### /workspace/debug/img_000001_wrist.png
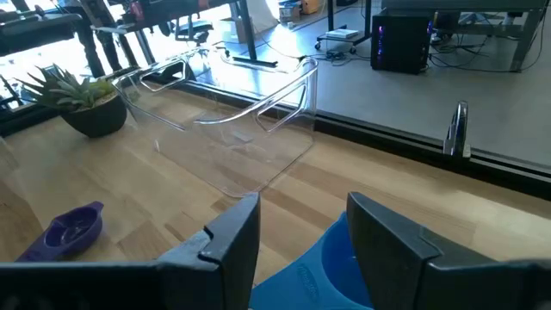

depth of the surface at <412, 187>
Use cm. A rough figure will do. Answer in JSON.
{"answer_cm": 30}
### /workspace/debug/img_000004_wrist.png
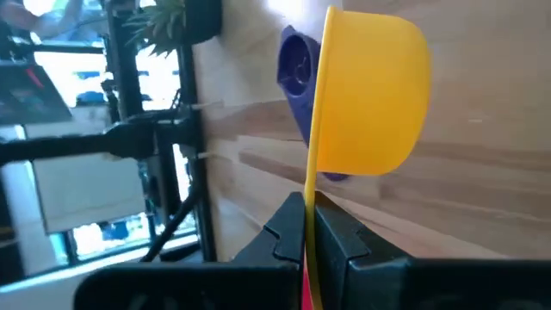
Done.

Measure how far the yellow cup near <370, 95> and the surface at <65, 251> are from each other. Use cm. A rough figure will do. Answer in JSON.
{"answer_cm": 311}
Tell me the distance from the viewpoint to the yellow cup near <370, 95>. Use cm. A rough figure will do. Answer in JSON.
{"answer_cm": 9}
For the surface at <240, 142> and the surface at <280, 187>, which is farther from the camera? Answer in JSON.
{"answer": "surface at <240, 142>"}
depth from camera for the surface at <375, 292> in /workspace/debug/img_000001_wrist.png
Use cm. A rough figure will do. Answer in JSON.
{"answer_cm": 8}
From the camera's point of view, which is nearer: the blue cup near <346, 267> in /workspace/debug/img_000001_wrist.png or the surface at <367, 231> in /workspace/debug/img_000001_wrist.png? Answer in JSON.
{"answer": "surface at <367, 231> in /workspace/debug/img_000001_wrist.png"}
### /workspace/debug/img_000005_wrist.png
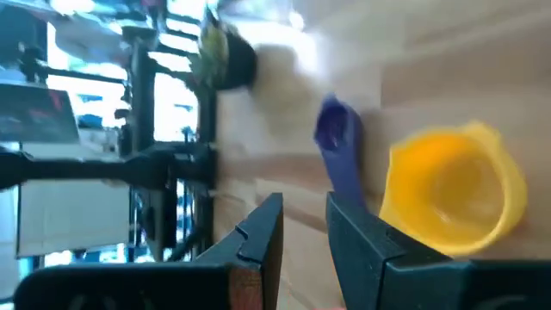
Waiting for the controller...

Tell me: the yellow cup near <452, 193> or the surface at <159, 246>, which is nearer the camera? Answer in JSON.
{"answer": "yellow cup near <452, 193>"}
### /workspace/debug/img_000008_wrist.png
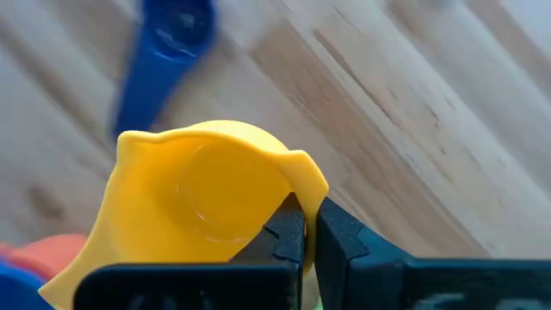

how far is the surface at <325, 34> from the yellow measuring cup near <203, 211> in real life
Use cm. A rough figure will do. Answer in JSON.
{"answer_cm": 15}
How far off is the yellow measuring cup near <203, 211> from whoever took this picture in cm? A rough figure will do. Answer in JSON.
{"answer_cm": 13}
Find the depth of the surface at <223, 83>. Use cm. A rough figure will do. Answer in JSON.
{"answer_cm": 21}
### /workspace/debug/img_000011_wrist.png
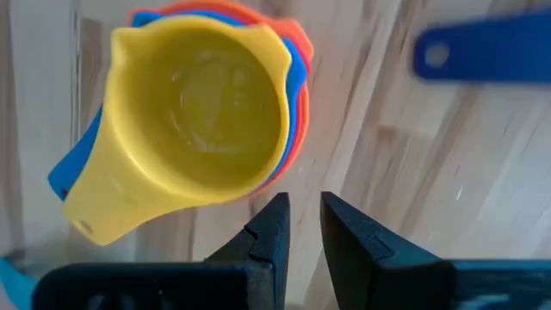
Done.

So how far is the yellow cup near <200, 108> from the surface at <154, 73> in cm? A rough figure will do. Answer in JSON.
{"answer_cm": 3}
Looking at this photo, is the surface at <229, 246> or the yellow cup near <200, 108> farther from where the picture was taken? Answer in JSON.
{"answer": "yellow cup near <200, 108>"}
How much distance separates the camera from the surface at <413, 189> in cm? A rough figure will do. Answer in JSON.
{"answer_cm": 18}
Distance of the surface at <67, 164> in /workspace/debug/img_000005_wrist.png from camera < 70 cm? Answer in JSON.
{"answer": true}
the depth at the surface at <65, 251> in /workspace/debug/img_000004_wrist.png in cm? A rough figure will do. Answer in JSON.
{"answer_cm": 240}
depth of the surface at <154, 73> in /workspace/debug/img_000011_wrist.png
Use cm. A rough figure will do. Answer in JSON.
{"answer_cm": 12}
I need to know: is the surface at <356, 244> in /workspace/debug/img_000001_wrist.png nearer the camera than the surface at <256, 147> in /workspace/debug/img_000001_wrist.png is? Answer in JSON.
{"answer": true}
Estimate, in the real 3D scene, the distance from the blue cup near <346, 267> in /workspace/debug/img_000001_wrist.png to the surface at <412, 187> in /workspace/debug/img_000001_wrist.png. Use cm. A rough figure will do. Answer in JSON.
{"answer_cm": 13}
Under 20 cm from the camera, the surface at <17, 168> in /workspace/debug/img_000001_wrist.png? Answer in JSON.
{"answer": false}
